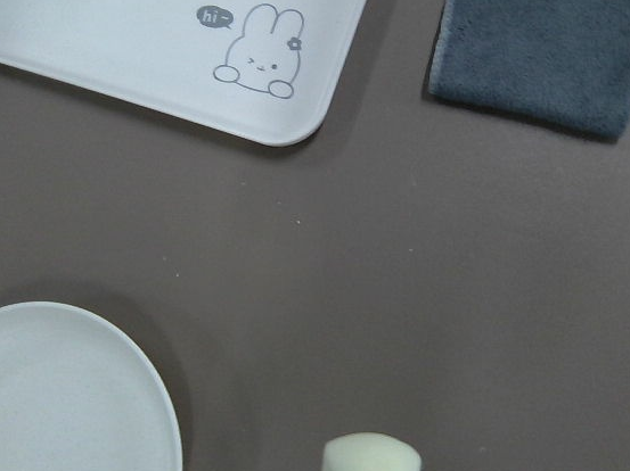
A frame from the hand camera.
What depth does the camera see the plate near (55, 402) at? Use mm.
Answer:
Roughly 353 millimetres.
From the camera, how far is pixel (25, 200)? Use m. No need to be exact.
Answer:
Roughly 0.38 metres.
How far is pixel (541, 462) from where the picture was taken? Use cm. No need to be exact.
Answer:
Roughly 30 centimetres.
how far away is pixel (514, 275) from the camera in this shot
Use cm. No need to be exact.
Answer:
Roughly 32 centimetres.
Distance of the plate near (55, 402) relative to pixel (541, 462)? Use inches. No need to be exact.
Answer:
Roughly 12 inches.
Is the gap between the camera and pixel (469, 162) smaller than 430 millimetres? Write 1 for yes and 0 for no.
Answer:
1
